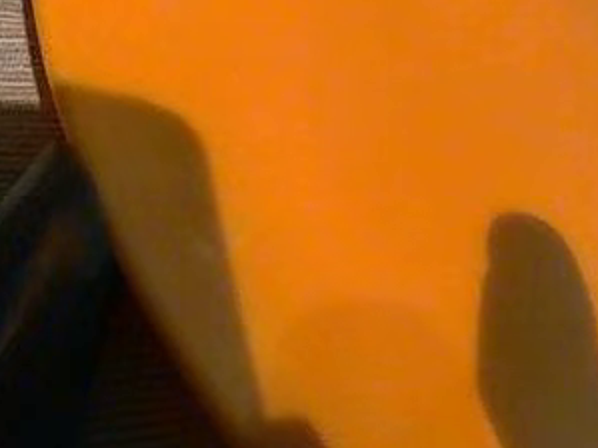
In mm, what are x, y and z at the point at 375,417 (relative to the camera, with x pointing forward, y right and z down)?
(91, 8, 21)

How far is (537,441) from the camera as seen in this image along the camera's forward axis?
98 mm

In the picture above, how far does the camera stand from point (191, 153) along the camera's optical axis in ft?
0.33

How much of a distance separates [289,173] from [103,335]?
3.2cm

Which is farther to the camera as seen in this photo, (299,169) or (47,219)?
(299,169)

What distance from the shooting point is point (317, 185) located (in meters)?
0.11

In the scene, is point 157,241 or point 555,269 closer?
point 157,241

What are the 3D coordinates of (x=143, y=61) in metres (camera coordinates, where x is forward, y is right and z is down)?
(0.103, -0.020, -0.021)

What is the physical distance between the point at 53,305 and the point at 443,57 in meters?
0.08

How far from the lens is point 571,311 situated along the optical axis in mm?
112

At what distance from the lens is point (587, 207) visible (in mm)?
125

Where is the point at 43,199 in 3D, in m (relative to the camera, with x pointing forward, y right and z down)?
(0.083, -0.026, -0.003)

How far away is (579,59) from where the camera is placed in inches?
5.75

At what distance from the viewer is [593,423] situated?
0.10 m

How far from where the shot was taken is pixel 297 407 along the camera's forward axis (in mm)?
87

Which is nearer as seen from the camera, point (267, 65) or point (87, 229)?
point (87, 229)

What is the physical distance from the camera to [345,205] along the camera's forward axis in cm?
10.6

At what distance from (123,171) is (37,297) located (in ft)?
0.08

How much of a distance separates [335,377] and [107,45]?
50 millimetres

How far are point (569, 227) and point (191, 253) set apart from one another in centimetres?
6.0

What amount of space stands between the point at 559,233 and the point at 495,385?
0.098 feet
